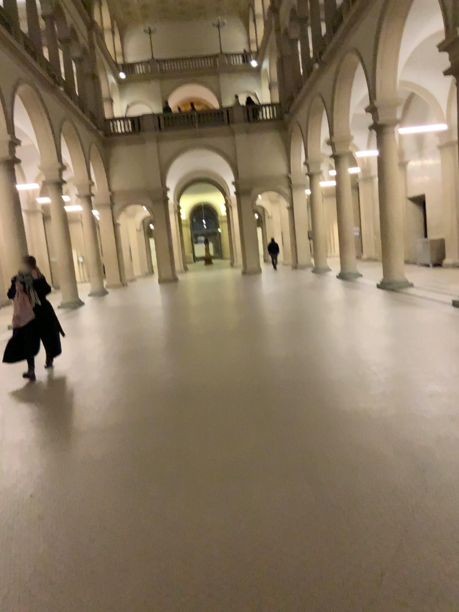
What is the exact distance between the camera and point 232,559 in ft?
8.44

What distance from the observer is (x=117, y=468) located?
380 cm

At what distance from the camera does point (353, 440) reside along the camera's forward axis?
3906mm

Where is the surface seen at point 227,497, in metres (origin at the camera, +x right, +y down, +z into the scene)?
(-0.01, 1.25, 3.21)

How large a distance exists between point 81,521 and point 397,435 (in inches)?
93.4

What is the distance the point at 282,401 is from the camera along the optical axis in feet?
16.3

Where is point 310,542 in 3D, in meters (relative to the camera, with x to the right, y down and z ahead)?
(0.43, 1.27, 2.66)

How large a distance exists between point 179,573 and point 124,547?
16.6 inches

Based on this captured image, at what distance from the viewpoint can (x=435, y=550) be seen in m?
2.51

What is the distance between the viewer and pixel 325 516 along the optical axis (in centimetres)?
289

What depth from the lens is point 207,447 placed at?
13.3 feet

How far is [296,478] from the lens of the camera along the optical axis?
11.1 feet

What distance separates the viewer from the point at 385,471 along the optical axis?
3369 mm

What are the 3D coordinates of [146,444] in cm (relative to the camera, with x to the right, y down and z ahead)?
(-69, 121, 422)
